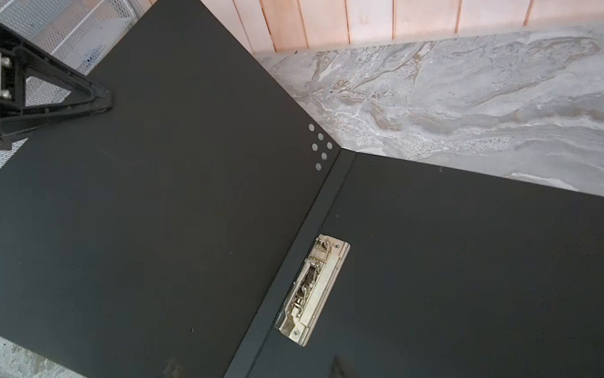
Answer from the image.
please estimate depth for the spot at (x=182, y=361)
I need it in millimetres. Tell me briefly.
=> That's 234 mm.
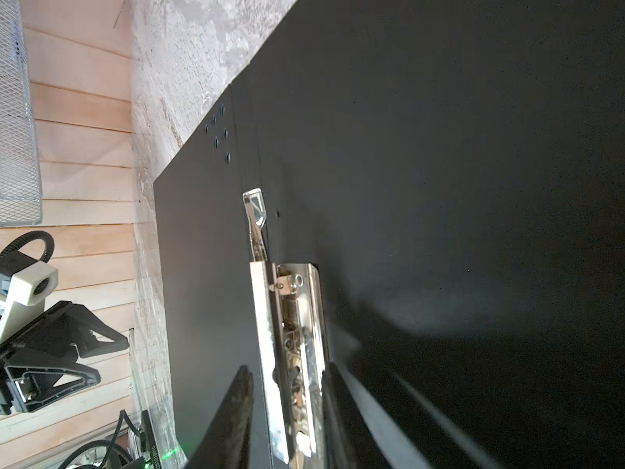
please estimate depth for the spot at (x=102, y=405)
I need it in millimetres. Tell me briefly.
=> That's 656 mm.
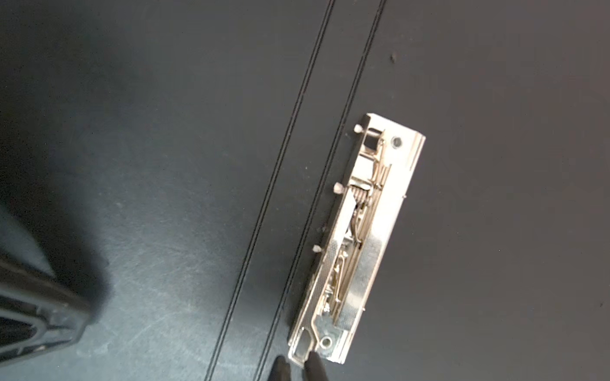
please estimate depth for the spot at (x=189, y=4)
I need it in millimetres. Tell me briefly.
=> That's 113 mm.
